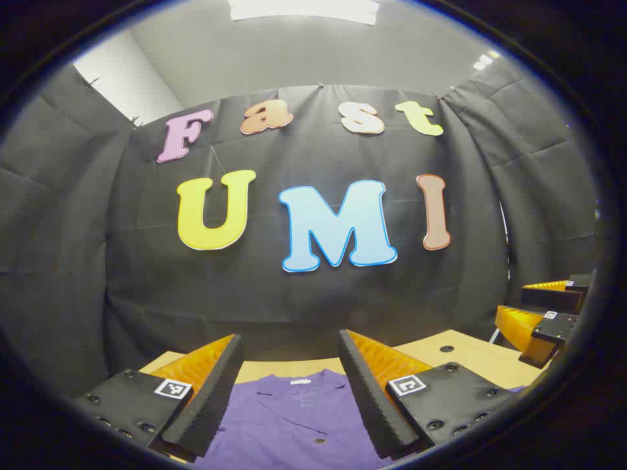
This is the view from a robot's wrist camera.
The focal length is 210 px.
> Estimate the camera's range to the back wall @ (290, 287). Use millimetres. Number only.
686
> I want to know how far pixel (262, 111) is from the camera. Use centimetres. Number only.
90
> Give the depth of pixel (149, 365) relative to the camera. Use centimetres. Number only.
41
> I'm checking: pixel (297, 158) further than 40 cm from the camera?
yes
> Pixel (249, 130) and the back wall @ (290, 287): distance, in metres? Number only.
0.84
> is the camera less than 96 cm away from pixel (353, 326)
yes
